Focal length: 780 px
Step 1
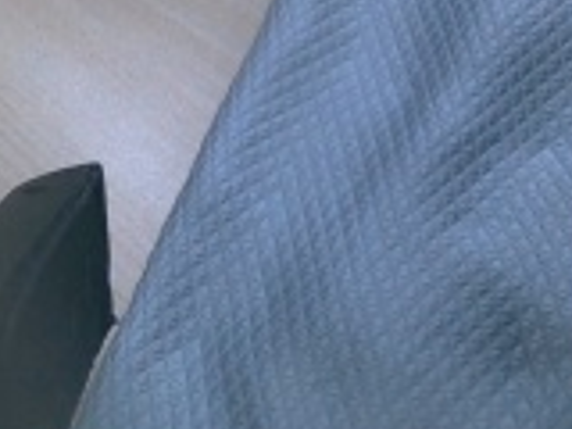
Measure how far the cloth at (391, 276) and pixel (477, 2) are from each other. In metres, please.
Approx. 0.057 meters
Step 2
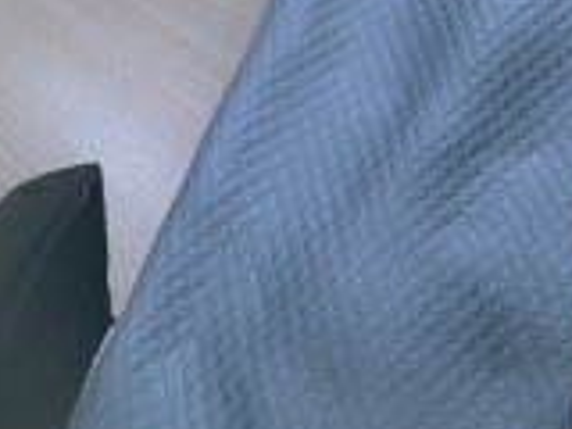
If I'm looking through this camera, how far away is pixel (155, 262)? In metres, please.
Approx. 0.135 meters
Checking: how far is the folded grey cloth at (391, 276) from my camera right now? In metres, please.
Approx. 0.129 meters
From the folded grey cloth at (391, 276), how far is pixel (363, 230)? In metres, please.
Approx. 0.009 meters
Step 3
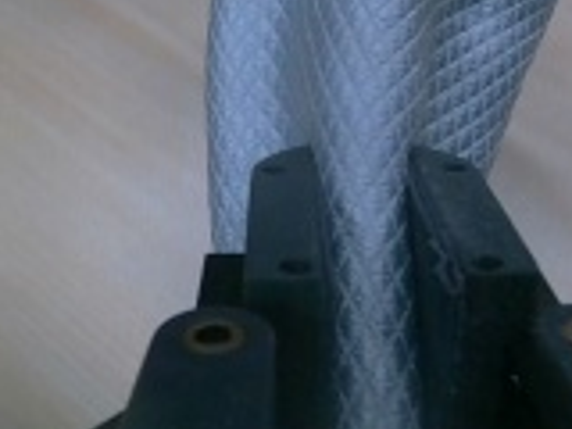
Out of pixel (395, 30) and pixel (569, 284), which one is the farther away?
Pixel (569, 284)
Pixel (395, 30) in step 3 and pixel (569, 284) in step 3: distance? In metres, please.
Approx. 0.117 meters
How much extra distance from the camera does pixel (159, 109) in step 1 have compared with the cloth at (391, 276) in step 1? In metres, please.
Approx. 0.028 meters
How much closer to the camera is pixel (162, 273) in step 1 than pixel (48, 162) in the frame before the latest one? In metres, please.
0.021 meters
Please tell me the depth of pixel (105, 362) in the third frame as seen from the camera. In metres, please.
Approx. 0.188 meters
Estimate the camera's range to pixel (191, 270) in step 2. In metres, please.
Approx. 0.134 meters
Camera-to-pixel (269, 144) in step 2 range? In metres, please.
Approx. 0.143 meters
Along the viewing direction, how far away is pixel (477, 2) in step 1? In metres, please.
Approx. 0.144 meters
